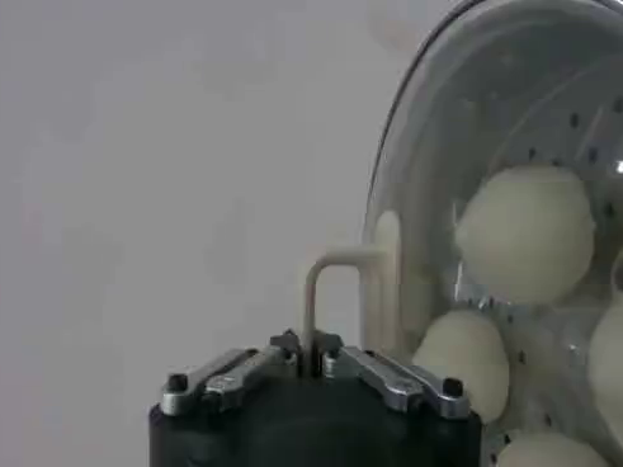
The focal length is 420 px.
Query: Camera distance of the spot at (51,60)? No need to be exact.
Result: Roughly 48 cm.
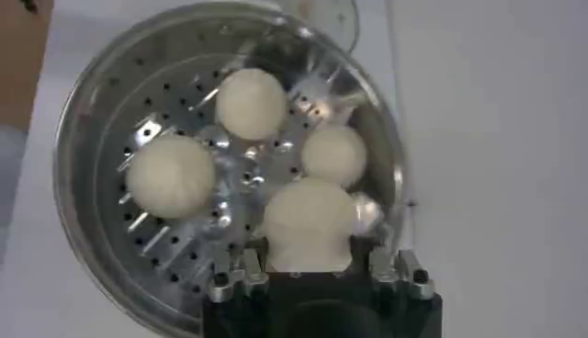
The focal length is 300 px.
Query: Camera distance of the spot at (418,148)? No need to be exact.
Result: Roughly 59 cm.
